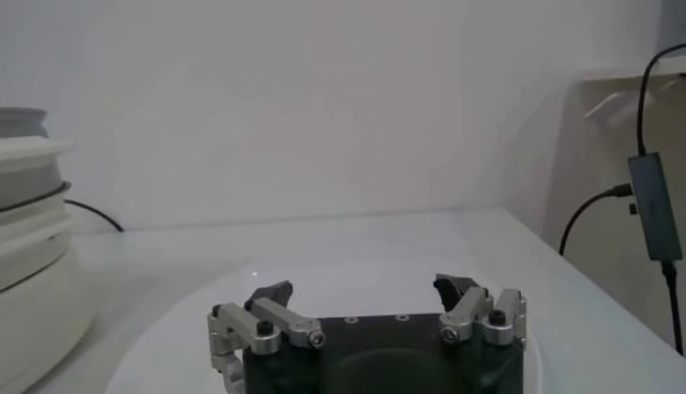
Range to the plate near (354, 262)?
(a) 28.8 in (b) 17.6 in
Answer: b
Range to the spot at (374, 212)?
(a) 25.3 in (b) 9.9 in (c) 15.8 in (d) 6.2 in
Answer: a
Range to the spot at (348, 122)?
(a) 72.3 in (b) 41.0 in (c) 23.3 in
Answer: c
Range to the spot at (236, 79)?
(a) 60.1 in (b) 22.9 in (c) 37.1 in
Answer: b
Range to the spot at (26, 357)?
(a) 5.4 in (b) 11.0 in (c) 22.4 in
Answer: b
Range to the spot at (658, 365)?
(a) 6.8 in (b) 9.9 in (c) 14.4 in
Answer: b
